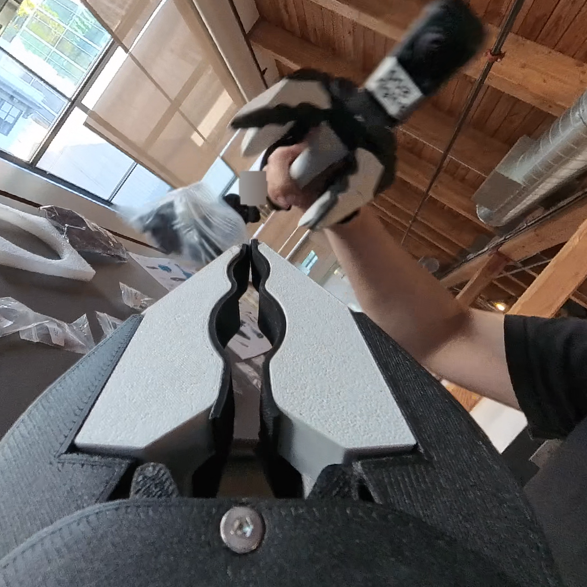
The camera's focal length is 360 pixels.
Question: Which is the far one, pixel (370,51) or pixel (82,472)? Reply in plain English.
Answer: Pixel (370,51), it's more distant.

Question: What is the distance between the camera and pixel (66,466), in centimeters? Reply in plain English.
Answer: The camera is 6 centimeters from pixel (66,466).

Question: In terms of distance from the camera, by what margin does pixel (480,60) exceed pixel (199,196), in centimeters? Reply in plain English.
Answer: 255 centimeters farther.

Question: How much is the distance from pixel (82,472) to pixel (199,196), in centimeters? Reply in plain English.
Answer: Looks like 11 centimeters.

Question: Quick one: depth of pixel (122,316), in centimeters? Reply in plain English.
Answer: Somewhere near 38 centimeters.

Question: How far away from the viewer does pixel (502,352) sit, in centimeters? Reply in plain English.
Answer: Approximately 42 centimeters.

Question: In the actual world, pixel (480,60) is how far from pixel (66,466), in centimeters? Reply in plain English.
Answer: The distance is about 343 centimeters.

